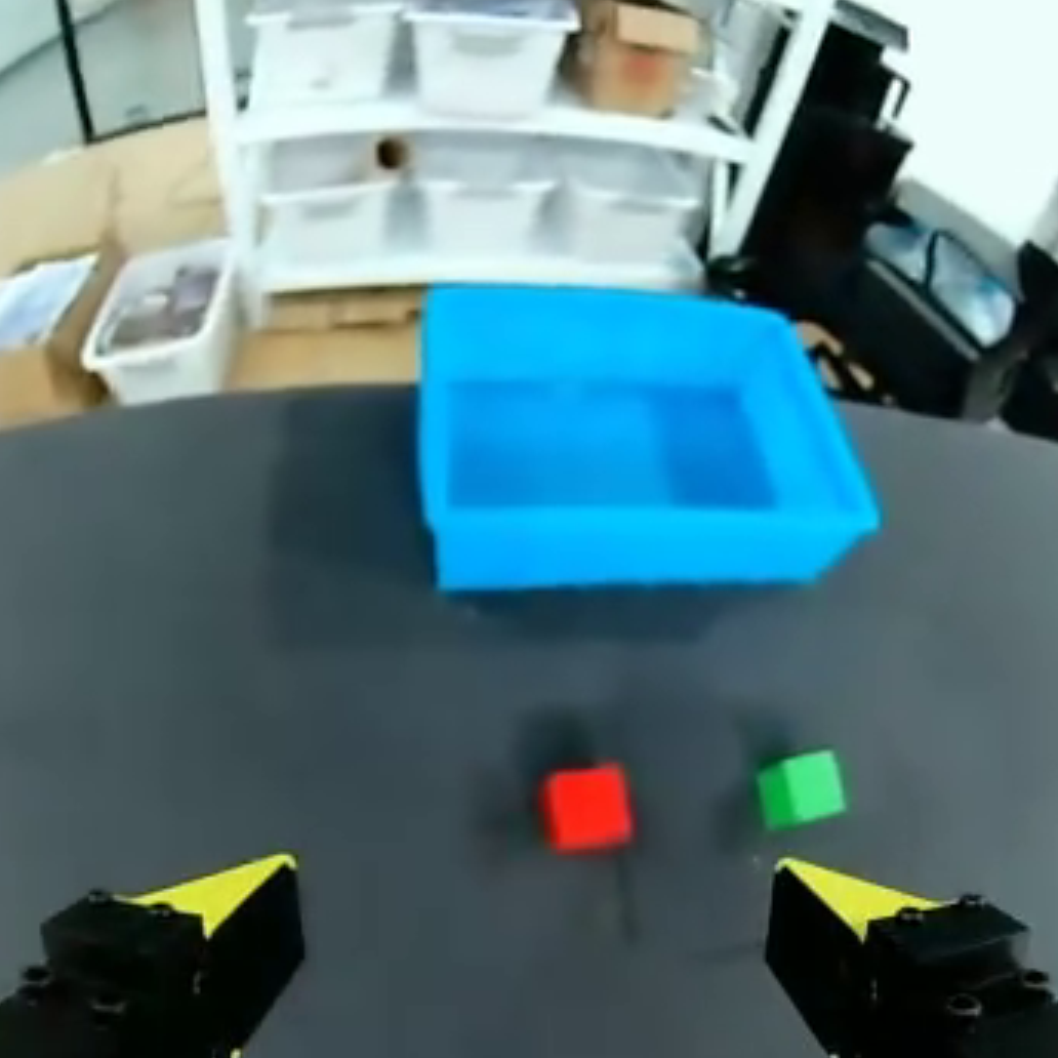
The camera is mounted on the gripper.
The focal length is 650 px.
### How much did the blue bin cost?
The photo doesn't show what the bin cost, so I can't tell.

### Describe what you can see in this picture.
A gripper with black and yellow fingers is over a dark table holding a red cube, a green cube and an open blue bin, with white shelves of storage tubs and some cardboard boxes behind it.

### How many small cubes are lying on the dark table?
There are two small cubes on the table.

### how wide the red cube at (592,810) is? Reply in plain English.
The red cube at (592,810) is approximately 36 millimeters in width.

